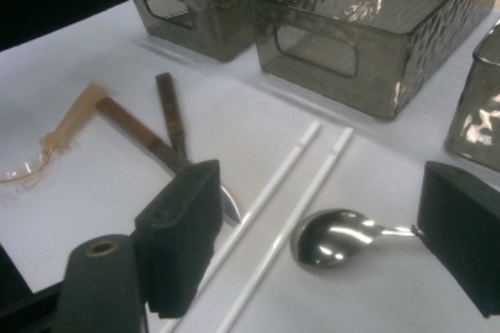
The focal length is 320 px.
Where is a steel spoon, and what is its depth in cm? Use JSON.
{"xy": [332, 236], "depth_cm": 18.7}
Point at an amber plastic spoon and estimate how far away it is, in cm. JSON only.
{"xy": [45, 151], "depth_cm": 26.8}
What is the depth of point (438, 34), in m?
0.252
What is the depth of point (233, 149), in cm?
25.6
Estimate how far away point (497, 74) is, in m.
0.176
